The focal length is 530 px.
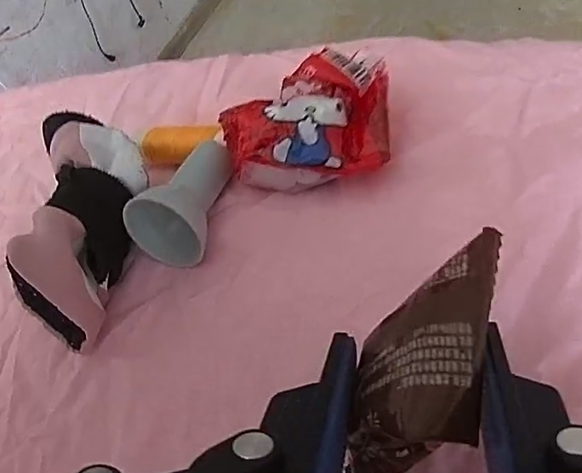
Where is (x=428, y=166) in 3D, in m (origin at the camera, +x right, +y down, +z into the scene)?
(0.050, -0.026, 0.184)

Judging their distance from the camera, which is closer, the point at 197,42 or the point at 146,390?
the point at 146,390

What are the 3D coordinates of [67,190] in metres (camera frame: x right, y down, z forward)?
(-0.087, -0.016, 0.187)

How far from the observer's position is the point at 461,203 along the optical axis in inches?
6.63

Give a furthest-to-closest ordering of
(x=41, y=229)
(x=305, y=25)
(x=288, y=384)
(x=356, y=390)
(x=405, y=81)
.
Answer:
1. (x=305, y=25)
2. (x=405, y=81)
3. (x=41, y=229)
4. (x=288, y=384)
5. (x=356, y=390)

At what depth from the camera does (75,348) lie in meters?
0.177

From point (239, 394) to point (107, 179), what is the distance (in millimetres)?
95

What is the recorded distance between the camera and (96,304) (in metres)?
0.180

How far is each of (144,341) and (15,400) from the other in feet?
0.217

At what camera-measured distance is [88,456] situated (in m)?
0.156

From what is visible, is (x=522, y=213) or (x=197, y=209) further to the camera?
(x=197, y=209)

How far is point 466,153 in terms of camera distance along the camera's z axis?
18.1 cm

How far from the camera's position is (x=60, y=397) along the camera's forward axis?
0.572 feet

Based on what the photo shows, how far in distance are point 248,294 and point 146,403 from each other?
0.051 m

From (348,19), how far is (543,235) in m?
1.802

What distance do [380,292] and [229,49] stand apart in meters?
1.871

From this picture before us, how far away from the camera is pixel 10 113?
341mm

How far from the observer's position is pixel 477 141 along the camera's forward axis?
183mm

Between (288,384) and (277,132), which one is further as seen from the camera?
(277,132)

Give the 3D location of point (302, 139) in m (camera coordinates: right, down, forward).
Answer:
(0.004, -0.034, 0.183)

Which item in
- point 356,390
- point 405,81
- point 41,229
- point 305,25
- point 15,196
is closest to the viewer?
point 356,390

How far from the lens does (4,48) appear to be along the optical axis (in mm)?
1176

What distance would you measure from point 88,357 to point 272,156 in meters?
0.101
